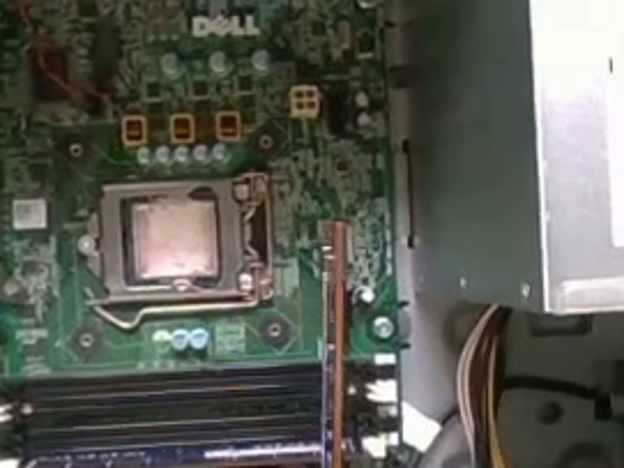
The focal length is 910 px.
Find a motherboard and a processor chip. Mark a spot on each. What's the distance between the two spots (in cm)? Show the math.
Motherboard: at (61, 183), depth ~ 36.1 cm
Processor chip: at (173, 229), depth ~ 35.8 cm
Gap across the image ~ 4.9 cm
Depth gap = 36.1 - 35.8 = 0.3 cm
Straight-line distance = sqrt(gap across the image**2 + depth gap**2) = sqrt(4.9**2 + 0.3**2) = 4.9 cm
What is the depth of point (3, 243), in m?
0.36
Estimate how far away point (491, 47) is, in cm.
25.6
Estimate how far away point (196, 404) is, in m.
0.36
